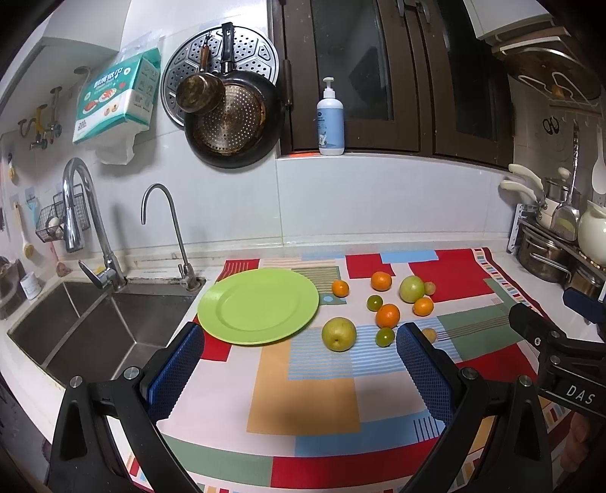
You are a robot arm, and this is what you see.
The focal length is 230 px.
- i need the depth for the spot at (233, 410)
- 0.231 meters.
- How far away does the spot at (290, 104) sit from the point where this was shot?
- 0.466 meters.
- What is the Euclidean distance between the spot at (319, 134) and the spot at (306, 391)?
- 0.499 meters.
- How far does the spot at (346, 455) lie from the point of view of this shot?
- 0.174 meters.
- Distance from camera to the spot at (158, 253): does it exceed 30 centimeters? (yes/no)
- Yes.
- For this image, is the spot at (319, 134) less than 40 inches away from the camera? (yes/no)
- Yes.
